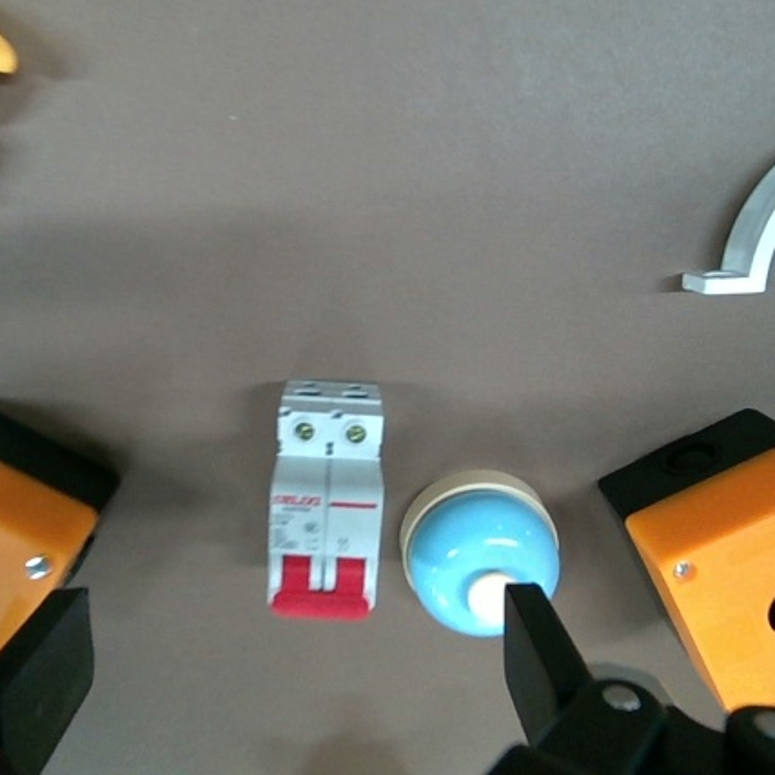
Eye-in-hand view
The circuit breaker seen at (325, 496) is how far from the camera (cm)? About 22.2 centimetres.
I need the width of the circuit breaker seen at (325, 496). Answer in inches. About 1.4 inches.
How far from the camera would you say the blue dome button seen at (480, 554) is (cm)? About 25.7 centimetres.
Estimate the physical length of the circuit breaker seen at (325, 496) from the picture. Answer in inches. About 3.2 inches.
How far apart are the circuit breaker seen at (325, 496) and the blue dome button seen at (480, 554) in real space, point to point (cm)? About 7.2 centimetres.
